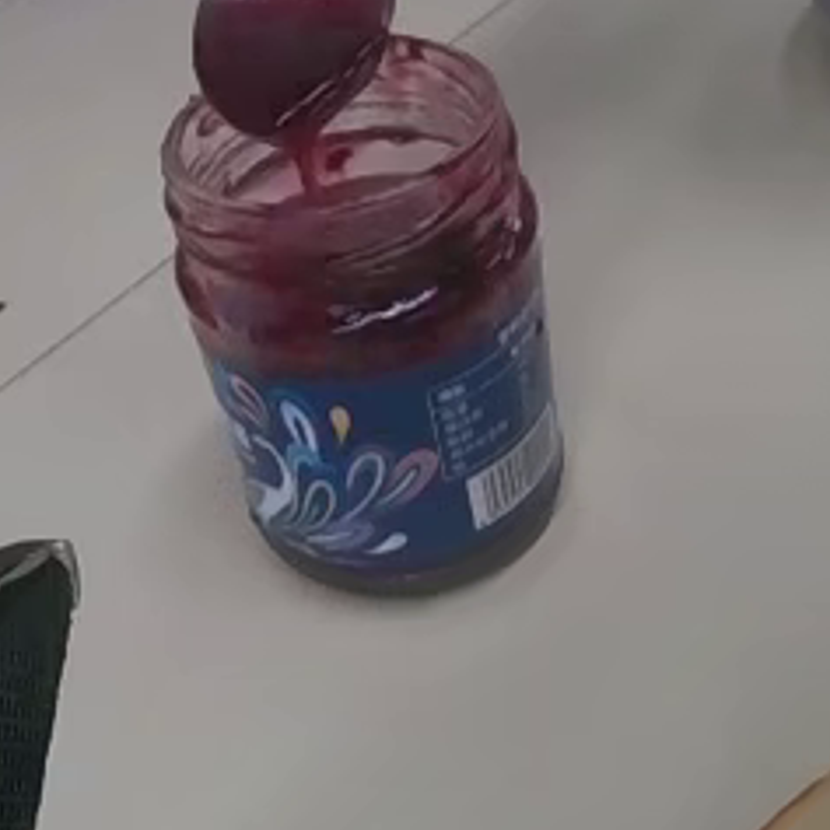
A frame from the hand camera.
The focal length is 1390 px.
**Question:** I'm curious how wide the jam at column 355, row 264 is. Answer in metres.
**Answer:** The jam at column 355, row 264: about 0.052 m.

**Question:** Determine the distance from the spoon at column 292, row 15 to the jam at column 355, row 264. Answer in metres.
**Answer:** It comes to 0.036 m.

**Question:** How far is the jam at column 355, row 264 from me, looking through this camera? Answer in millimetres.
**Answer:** Around 192 mm.

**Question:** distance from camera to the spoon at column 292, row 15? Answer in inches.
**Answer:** Close to 7.5 in.

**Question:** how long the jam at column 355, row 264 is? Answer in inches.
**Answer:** 3.0 in or so.

